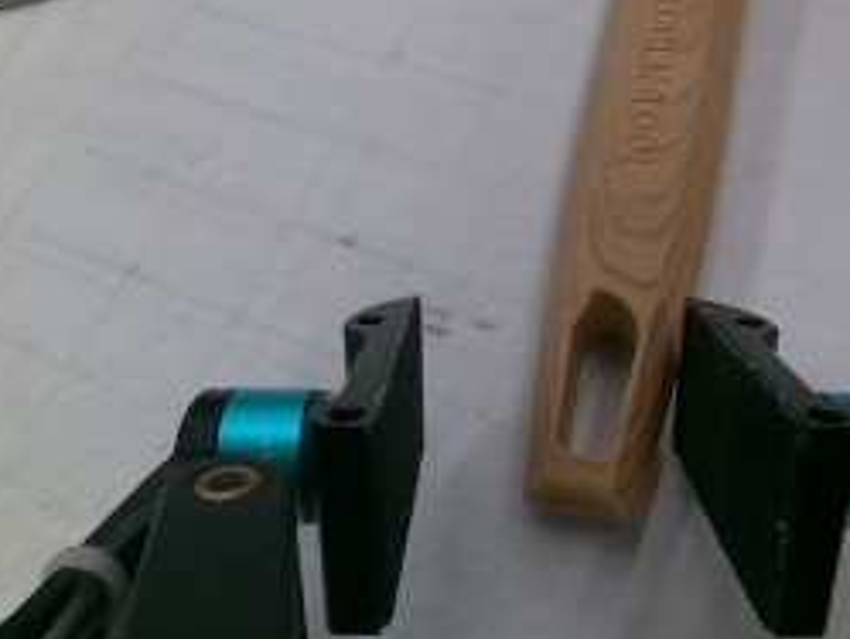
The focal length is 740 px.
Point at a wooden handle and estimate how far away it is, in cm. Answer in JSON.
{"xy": [653, 121], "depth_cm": 11.6}
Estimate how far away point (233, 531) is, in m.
0.060
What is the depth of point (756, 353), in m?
0.079
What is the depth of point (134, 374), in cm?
12.7
